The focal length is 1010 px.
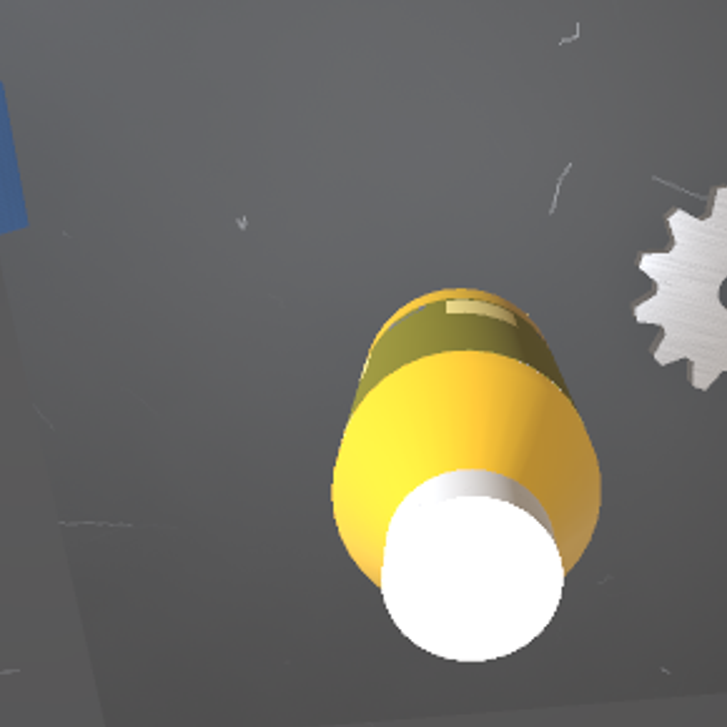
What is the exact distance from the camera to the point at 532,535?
161 mm

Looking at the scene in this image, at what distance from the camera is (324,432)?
292mm

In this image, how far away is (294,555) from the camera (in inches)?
11.89

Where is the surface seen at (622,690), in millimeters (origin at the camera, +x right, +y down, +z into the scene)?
(82, 104, 305)

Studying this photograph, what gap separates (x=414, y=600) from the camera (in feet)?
0.54

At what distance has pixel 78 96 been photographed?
275mm

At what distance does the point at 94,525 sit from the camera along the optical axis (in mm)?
304

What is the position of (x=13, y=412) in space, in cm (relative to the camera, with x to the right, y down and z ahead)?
(-9.8, 1.5, 29.8)

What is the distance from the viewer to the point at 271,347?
0.942 feet

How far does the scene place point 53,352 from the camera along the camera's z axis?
292 millimetres
